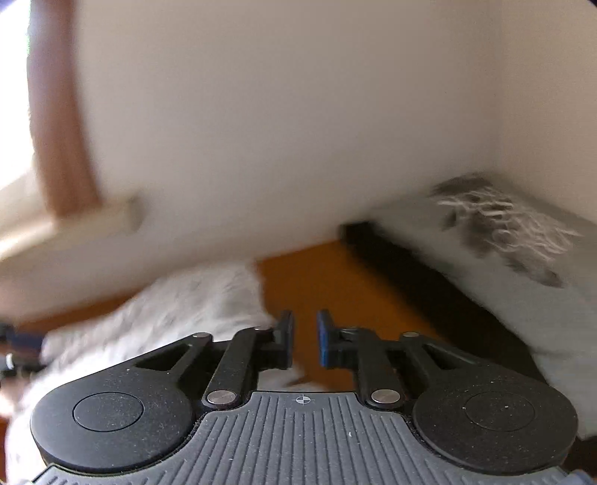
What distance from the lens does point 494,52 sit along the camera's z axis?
10.98 inches

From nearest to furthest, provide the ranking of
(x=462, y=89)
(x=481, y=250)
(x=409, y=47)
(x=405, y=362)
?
(x=405, y=362) < (x=481, y=250) < (x=409, y=47) < (x=462, y=89)

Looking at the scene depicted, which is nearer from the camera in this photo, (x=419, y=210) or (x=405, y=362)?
(x=405, y=362)

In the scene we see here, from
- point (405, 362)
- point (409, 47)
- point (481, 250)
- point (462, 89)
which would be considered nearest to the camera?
point (405, 362)

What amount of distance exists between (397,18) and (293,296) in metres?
0.35

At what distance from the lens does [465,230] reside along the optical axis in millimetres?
241

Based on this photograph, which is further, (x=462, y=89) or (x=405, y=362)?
(x=462, y=89)

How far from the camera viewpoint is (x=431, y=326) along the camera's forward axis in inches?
8.27

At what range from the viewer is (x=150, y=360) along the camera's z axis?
70mm

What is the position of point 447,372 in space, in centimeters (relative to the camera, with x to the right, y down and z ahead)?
(3.9, 3.3, 6.2)

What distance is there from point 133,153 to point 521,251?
0.37 metres

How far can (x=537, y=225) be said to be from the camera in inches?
8.35

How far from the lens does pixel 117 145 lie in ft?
0.72

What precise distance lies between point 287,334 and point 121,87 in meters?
0.27

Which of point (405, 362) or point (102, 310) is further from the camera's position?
point (102, 310)

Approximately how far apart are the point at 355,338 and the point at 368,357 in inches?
0.70

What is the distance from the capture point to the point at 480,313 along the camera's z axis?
185 millimetres

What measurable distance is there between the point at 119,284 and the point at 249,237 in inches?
7.03

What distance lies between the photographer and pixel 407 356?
0.248ft

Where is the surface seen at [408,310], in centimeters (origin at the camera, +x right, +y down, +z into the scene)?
(9.5, 5.7, 22.9)

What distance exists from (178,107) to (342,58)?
178 mm

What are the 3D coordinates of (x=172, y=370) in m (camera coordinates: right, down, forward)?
(-0.034, 0.033, 0.064)

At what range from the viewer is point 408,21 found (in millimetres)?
240
